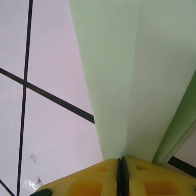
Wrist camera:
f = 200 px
Depth of the spot at pixel (63, 26) minus depth of the paper at (160, 47)? -> about 4 cm
please estimate depth for the spot at pixel (148, 9) -> about 7 cm
What's the z-distance of the spot at pixel (101, 49) from the camera? -> about 9 cm
What depth does the camera see the spot at pixel (187, 168) at? -> about 7 cm
